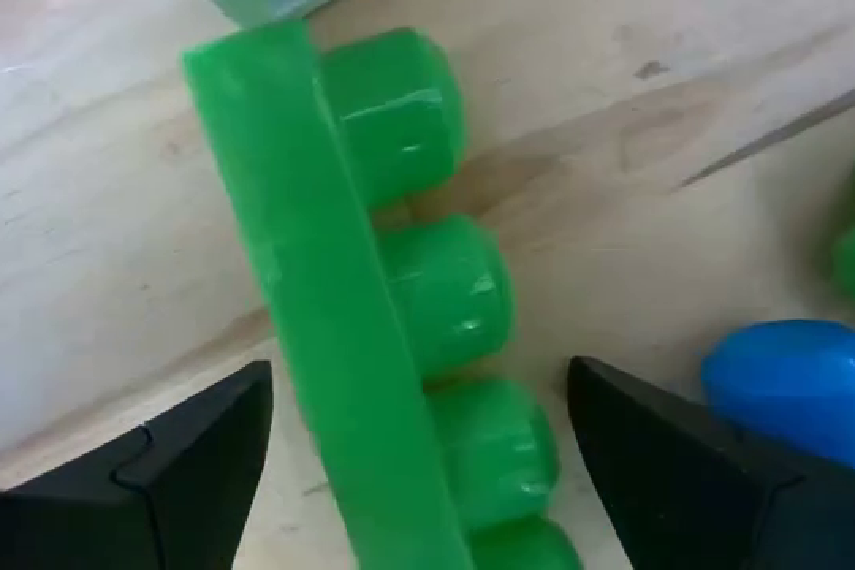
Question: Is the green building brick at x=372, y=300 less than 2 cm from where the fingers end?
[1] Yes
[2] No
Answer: 2

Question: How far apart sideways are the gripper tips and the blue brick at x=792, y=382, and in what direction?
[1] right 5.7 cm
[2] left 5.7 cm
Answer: 1

